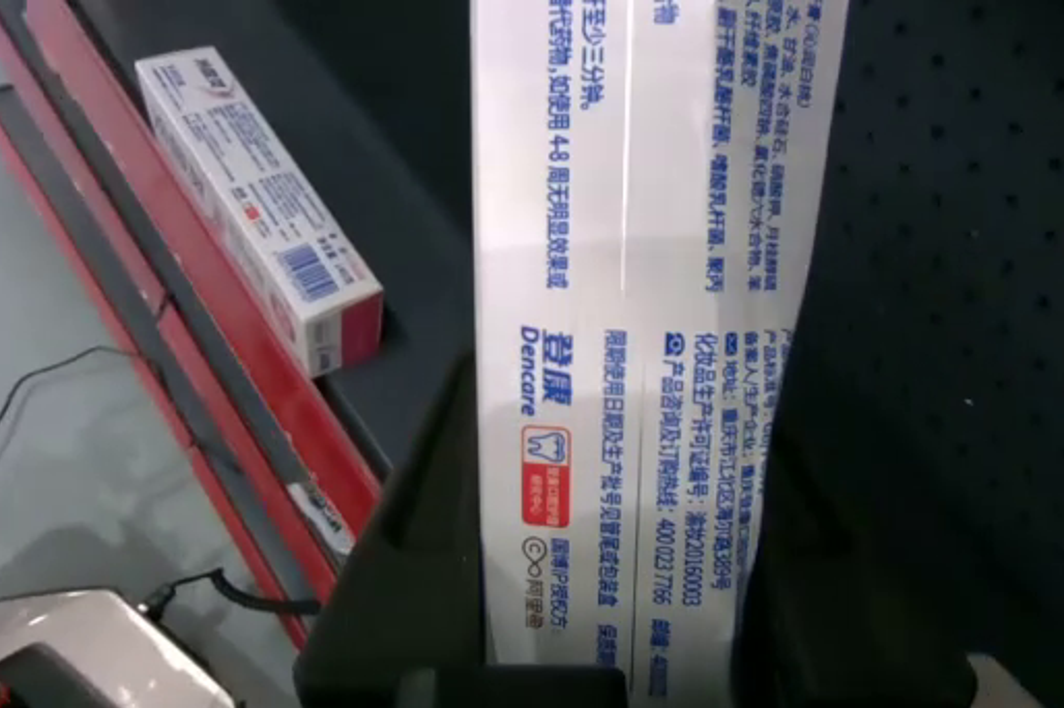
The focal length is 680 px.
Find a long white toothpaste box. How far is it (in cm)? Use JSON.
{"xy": [307, 276], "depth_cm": 33.8}
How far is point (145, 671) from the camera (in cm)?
78.3
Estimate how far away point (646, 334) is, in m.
0.07
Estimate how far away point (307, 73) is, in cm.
46.4
